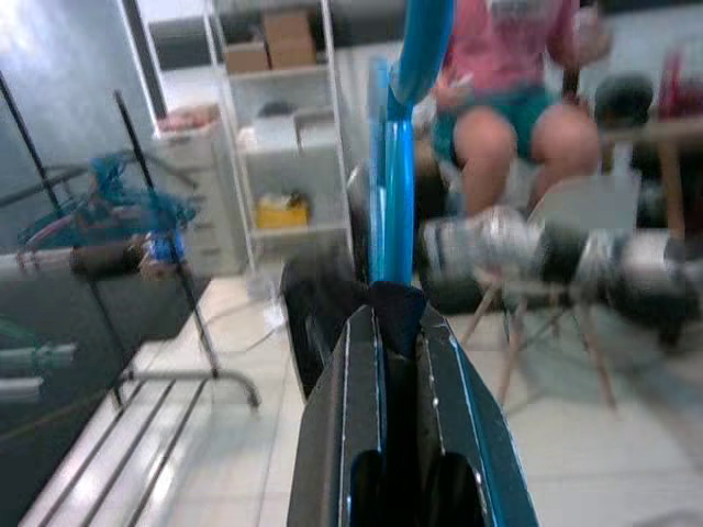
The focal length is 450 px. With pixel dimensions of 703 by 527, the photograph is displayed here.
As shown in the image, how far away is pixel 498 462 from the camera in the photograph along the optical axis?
64 millimetres

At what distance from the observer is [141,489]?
1147 millimetres

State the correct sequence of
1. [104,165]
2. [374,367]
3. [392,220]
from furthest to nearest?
[104,165], [392,220], [374,367]

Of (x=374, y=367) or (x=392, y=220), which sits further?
(x=392, y=220)

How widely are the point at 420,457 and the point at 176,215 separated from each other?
1020 mm

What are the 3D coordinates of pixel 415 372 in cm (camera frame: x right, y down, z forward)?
(1.1, 2.0, 8.0)

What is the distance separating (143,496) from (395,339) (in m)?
1.21

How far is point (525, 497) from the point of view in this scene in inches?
2.43

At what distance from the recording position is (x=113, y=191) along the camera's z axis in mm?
973

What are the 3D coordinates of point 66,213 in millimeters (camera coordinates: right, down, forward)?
(-606, -99, 925)

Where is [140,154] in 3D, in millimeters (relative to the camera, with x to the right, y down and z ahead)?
(-527, -261, 1082)

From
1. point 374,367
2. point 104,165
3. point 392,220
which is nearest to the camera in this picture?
point 374,367

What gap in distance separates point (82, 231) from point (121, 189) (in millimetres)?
126

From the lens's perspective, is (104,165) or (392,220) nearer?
(392,220)

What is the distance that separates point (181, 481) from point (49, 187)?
0.80m

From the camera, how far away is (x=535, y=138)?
1.16 meters

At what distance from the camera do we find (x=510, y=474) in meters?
0.06

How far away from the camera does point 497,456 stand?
65 mm

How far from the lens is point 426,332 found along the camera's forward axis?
8.5cm

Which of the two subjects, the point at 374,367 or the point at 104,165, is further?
the point at 104,165

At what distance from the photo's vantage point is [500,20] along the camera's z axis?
1136mm

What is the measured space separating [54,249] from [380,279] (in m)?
1.06
